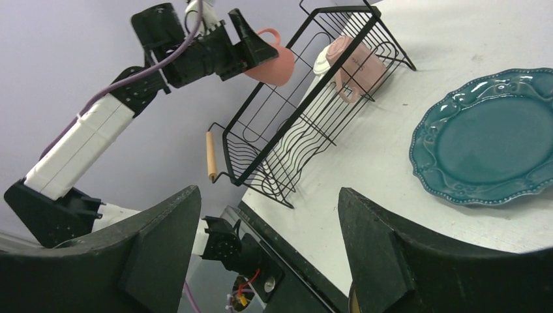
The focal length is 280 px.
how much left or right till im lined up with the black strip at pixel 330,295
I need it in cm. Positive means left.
-9.3
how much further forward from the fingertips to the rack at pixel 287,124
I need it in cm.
30.3
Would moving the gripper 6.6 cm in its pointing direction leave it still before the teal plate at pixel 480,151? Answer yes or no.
Yes.
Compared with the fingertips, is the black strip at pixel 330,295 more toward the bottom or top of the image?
Bottom.
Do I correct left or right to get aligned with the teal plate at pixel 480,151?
right
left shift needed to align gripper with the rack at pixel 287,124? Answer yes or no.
No.
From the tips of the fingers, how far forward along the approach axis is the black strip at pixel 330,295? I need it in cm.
3.7
